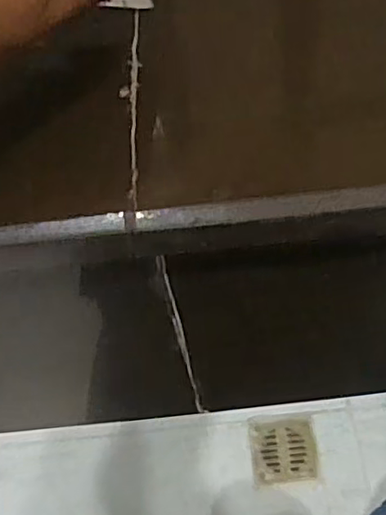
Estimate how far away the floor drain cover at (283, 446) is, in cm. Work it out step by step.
Edge pixels: (250, 449), (317, 449)
True size ≈ 10.8 cm
Apparent size = 317 − 250 = 67 px
Focal length ≈ 620 px
Depth = focal length × true size / apparent size = 620 × 10.8 / 67 = 99.9 cm
